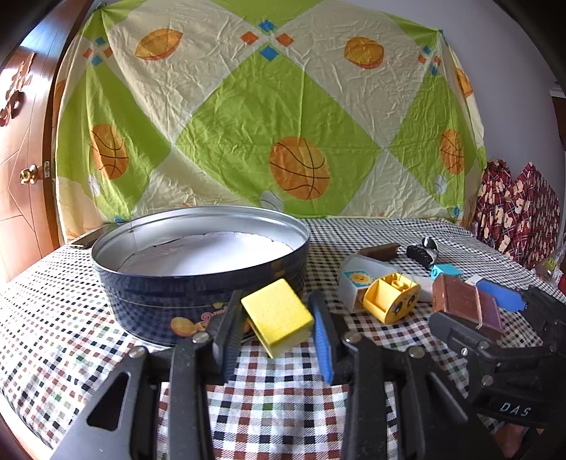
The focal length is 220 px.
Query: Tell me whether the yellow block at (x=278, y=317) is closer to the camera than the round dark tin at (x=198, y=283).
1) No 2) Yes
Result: 2
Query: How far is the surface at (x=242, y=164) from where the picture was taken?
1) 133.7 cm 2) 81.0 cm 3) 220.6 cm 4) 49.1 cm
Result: 4
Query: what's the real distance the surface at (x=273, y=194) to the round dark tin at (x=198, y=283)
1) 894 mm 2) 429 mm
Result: 2
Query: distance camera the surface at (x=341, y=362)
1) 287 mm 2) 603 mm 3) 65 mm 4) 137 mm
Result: 3
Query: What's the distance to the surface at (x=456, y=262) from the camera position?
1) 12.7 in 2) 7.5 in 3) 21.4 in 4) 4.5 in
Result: 1
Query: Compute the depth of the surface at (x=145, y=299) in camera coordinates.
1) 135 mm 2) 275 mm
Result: 1
